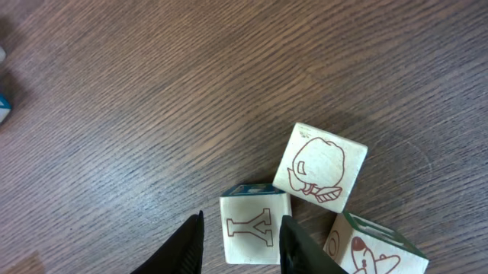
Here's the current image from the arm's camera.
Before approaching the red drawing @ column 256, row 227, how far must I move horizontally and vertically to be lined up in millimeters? Approximately 7 millimetres right and 8 millimetres down.
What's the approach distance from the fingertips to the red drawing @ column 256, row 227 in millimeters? About 8 millimetres.
